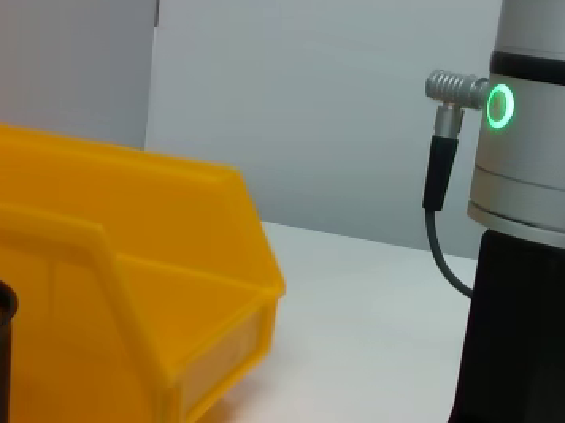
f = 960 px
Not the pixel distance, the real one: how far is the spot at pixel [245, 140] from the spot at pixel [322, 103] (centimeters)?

8.1

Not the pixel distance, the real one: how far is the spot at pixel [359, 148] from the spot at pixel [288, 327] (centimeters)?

30.4

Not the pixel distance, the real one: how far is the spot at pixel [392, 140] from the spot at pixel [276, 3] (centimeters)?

16.5

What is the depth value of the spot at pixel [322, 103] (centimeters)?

89.0

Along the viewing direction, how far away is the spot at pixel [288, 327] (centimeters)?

63.7

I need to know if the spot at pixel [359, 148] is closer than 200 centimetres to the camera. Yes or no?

Yes

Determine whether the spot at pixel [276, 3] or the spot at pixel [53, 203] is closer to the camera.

spot at pixel [53, 203]

